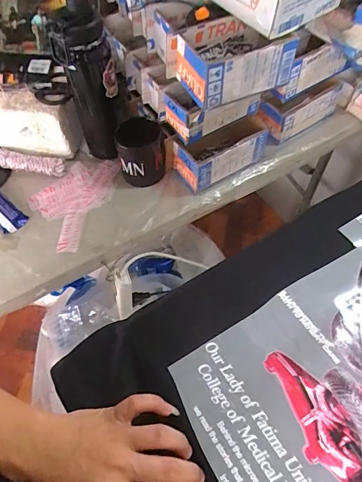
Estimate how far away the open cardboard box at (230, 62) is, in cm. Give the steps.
Edges: (176, 77), (298, 38)
True size ≈ 18.6 cm
Size in the image = √((298 − 176)² + (77 − 38)²) = 128 px
Focal length ≈ 380 px
Depth = focal length × true size / size in the image = 380 × 18.6 / 128 = 55.2 cm
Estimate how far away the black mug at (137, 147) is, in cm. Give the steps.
Edges: (139, 116), (139, 187)
True size ≈ 12.6 cm
Size in the image = 187 − 116 = 71 px
Depth = focal length × true size / size in the image = 380 × 12.6 / 71 = 67.4 cm
